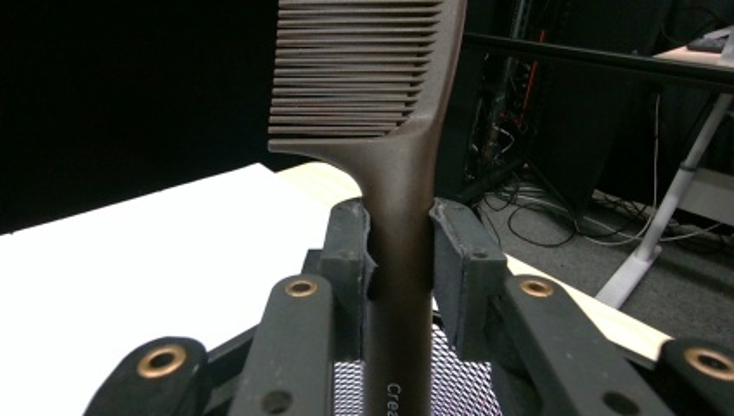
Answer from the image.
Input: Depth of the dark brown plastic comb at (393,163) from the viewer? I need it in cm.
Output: 8.4 centimetres.
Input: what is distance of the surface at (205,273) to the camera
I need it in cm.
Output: 30.2 centimetres.
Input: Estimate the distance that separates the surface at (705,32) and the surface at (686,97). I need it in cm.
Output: 20.3 centimetres.
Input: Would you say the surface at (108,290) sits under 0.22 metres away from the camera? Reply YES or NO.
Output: NO.
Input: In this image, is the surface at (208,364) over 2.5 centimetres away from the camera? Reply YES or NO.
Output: YES.
